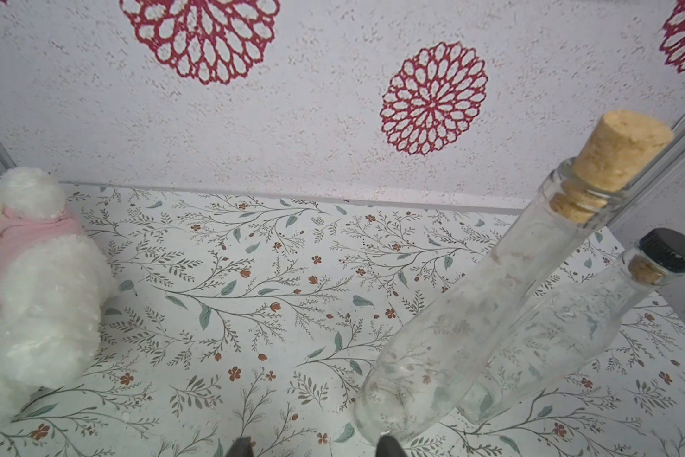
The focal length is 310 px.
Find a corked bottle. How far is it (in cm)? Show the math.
Location: (431, 360)
Edges: (368, 439), (637, 113)
Apparent span = sqrt((637 - 368)^2 + (439 - 113)^2) = 423 px
True span ≈ 33.3 cm
Distance = focal length * true span / apparent span = 310 * 33.3 / 423 = 24.4 cm
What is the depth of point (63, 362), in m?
0.282
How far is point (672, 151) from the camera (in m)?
0.559
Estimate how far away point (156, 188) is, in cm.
57.6
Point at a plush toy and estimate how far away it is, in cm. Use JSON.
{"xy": [26, 321], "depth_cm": 28.1}
